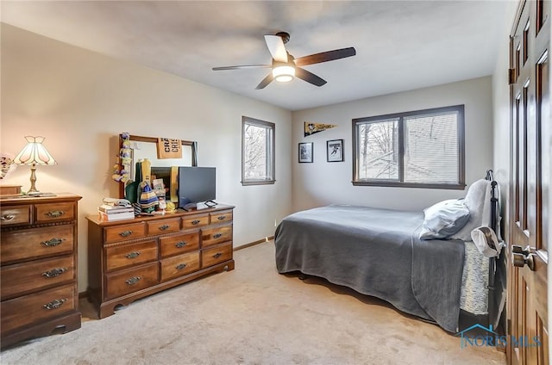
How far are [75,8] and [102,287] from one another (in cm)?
230

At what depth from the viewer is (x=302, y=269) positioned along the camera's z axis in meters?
3.17

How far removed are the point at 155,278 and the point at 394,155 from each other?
3.82m

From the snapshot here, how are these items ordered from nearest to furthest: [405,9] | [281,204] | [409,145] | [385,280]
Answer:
1. [405,9]
2. [385,280]
3. [409,145]
4. [281,204]

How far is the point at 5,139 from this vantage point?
2.30 m

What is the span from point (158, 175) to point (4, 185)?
1.32 m

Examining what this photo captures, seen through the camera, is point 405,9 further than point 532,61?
Yes

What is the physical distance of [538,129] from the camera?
3.38 ft

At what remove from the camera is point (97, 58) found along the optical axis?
282 cm

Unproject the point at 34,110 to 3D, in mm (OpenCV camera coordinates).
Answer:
(-2199, -655, 2451)

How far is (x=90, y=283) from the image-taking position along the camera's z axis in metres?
2.77

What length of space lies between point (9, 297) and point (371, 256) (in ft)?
9.73

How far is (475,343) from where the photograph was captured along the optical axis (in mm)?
2025

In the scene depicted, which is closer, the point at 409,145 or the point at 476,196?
the point at 476,196

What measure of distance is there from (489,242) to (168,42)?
10.3 feet

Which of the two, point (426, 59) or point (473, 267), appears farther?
point (426, 59)

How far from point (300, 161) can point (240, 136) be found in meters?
1.54

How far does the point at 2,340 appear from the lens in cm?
192

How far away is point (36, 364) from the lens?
1.82 meters

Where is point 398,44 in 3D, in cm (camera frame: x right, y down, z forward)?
(120, -136, 264)

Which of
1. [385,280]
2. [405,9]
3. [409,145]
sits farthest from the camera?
[409,145]

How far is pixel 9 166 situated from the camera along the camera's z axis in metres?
2.23

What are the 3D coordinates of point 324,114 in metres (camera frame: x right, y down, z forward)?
(0.92, -1.28, 5.09)
